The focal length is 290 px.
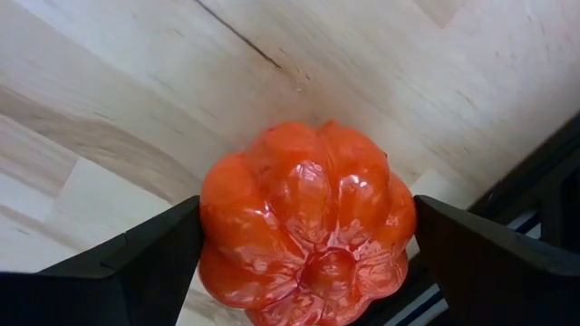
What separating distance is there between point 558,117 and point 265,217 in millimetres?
136

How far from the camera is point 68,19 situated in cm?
9.5

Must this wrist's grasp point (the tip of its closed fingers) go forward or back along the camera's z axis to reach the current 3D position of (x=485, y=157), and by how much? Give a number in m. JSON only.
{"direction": "forward", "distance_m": 0.023}

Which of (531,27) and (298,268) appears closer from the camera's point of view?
(298,268)

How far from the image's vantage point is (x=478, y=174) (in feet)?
0.446

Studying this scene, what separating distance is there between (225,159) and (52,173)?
76 millimetres

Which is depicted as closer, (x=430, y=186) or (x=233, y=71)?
(x=233, y=71)

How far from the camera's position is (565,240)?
0.125 meters

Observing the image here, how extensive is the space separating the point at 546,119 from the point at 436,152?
0.049 metres

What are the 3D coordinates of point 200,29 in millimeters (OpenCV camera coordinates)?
(-30, -45, 100)

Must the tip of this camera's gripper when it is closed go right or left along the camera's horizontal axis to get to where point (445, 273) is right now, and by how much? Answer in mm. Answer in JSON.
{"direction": "right", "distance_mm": 36}

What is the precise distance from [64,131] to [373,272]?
0.121m

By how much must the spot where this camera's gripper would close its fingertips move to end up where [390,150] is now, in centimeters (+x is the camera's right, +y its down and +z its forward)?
(3.3, -2.3, 1.7)

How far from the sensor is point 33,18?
94mm

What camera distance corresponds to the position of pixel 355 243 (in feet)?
0.285

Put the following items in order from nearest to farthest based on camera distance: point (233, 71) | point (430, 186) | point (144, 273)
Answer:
point (144, 273), point (233, 71), point (430, 186)

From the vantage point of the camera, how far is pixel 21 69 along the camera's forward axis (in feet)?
0.327

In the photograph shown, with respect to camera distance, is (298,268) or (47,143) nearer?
(298,268)

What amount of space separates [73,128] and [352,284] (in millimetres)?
113

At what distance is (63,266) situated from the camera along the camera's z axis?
0.196ft

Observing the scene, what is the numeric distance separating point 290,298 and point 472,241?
5.3 cm

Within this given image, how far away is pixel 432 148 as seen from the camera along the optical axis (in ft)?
0.420

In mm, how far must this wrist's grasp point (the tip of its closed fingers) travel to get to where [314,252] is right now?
25

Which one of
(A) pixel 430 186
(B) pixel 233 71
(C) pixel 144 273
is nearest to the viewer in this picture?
(C) pixel 144 273

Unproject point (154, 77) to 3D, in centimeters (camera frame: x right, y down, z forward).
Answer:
(-4.8, -3.0, 10.5)

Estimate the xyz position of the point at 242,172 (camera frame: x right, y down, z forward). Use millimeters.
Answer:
(-14, 3, 91)

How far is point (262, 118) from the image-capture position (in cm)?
11.5
